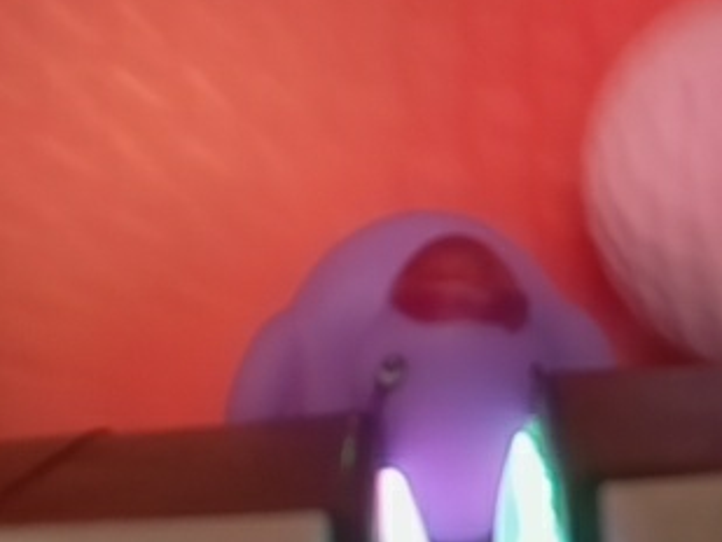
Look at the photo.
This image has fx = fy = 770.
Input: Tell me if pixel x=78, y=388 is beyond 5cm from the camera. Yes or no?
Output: yes
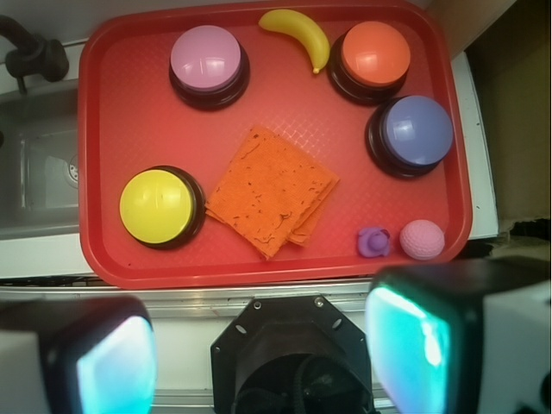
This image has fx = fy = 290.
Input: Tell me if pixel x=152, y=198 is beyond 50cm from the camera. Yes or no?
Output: no
